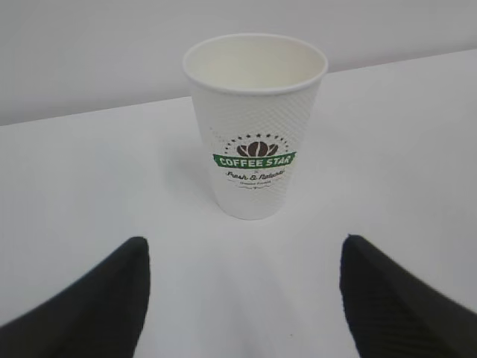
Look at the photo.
The range from the camera to the cup at [256, 123] is 0.223 metres.
Measured end to end, the cup at [256, 123] is approximately 0.125 metres.
The cup at [256, 123] is roughly 0.080 metres across.
